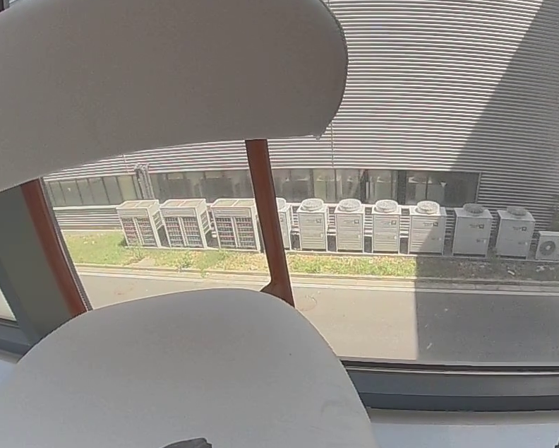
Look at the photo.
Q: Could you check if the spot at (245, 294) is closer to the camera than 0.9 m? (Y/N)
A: Y
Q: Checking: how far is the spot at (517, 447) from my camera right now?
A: about 0.554 m
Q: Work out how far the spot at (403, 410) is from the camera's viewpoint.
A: about 0.707 m
